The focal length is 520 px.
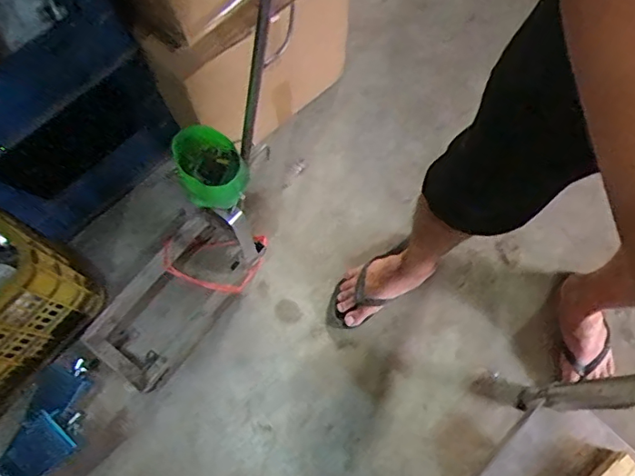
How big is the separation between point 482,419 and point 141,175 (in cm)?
92.5

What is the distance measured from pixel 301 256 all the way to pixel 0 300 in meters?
0.582

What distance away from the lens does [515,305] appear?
1149 millimetres

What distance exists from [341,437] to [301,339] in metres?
0.216

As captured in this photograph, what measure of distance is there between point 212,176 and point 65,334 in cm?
50.1

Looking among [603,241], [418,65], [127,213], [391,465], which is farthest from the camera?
[418,65]

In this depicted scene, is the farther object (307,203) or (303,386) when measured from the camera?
(307,203)

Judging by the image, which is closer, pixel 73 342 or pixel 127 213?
pixel 73 342

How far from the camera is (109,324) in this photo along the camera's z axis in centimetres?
106.4

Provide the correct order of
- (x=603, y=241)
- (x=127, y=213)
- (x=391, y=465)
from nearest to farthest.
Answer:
(x=391, y=465) < (x=603, y=241) < (x=127, y=213)

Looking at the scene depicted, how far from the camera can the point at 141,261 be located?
3.962ft

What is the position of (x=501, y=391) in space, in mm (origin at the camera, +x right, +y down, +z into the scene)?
(381, 320, 1090)

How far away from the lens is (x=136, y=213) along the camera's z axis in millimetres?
1260

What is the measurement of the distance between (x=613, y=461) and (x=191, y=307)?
2.860 ft

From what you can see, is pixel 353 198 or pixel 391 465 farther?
pixel 353 198

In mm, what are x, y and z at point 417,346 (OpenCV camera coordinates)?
(215, 234, 1129)

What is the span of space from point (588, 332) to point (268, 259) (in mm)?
682

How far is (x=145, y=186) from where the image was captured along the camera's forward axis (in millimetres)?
1264

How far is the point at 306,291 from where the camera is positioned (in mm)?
1165

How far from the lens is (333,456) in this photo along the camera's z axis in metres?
1.058

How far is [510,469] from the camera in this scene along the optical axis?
915 millimetres

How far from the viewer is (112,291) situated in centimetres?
115.7

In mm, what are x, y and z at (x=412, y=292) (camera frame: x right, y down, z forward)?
(209, 119, 1152)
